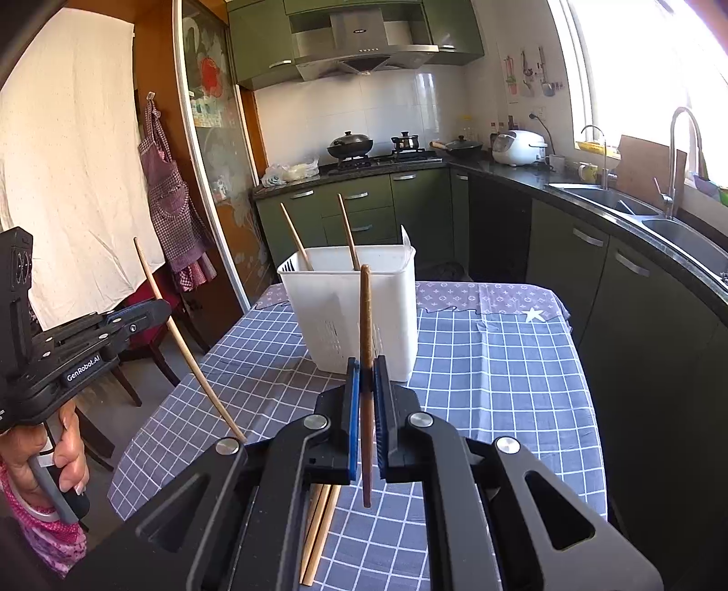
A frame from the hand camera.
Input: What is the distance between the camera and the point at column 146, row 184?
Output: About 953 mm.
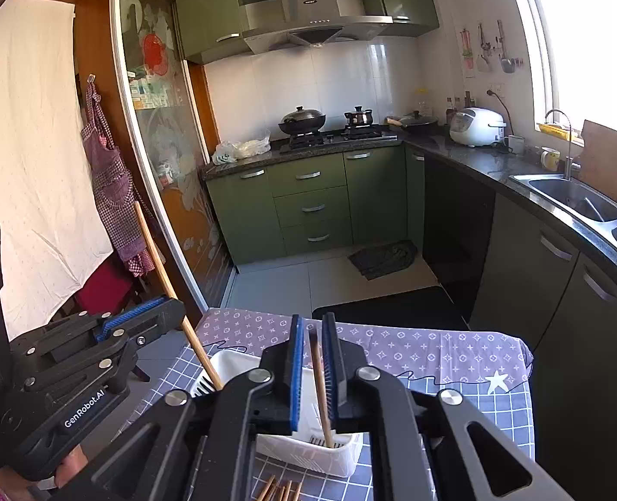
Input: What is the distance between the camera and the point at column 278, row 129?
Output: About 1901 mm.
